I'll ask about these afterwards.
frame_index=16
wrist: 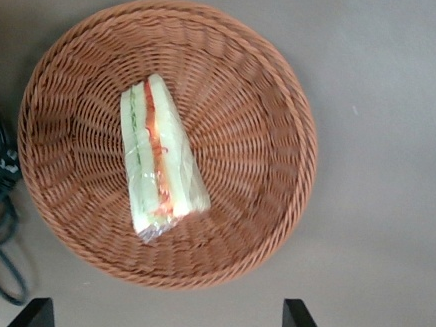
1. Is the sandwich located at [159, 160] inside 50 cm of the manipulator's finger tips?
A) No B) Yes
B
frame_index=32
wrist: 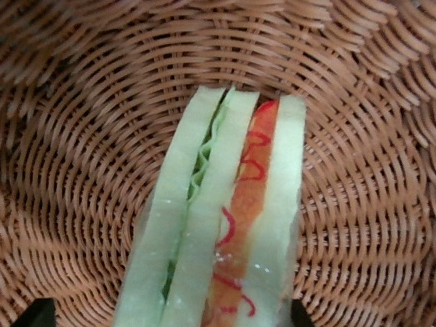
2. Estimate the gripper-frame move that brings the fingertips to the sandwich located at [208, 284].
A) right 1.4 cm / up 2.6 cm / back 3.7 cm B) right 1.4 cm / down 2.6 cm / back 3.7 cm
A
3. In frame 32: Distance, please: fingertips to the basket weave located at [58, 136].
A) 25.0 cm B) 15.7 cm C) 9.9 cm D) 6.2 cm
C
